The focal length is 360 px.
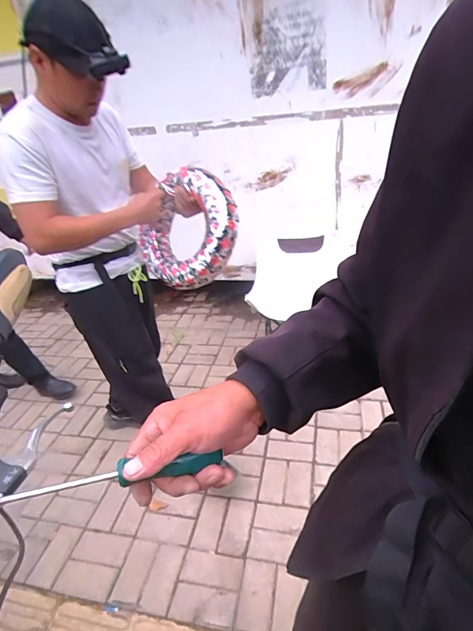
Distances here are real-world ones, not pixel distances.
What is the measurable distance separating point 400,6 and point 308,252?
133.7cm

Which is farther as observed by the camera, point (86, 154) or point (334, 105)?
point (334, 105)

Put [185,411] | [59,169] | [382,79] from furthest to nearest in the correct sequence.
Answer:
[382,79] > [59,169] > [185,411]

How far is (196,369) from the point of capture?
221.9cm

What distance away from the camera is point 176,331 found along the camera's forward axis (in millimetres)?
2683

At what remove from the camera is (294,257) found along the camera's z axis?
7.243 ft

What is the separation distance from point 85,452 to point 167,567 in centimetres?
72.2

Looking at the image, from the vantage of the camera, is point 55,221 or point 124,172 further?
point 124,172

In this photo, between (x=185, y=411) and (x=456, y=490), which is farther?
(x=185, y=411)

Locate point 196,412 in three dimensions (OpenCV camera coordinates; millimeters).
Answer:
(-37, 89, 337)

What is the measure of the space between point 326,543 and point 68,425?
5.835ft

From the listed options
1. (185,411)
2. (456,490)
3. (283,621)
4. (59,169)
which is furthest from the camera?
(283,621)

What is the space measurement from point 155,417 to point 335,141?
2.232 metres

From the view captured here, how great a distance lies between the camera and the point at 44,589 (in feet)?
3.982

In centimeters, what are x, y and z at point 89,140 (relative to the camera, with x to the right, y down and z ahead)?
(-41.8, -49.8, 103.8)

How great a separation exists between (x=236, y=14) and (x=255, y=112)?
2.070ft

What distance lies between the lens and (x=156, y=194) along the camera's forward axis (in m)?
1.058

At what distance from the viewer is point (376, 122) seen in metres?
2.075

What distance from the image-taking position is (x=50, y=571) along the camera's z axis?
1259 millimetres

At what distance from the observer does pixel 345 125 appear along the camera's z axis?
2.124m

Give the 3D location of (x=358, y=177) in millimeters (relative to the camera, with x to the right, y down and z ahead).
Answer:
(744, -845, 2227)

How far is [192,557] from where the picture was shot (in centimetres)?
124.4

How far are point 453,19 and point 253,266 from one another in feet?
8.220
